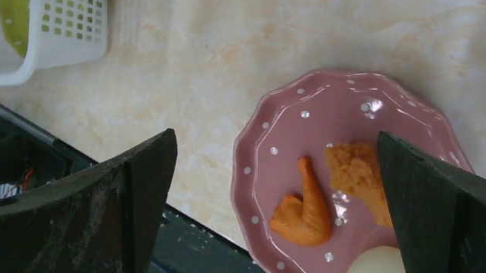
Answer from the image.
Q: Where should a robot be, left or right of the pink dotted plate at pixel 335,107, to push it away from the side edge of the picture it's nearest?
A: Right.
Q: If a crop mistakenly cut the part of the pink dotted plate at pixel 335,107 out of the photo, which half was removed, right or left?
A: Right.
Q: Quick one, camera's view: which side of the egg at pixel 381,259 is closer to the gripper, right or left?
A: Left.
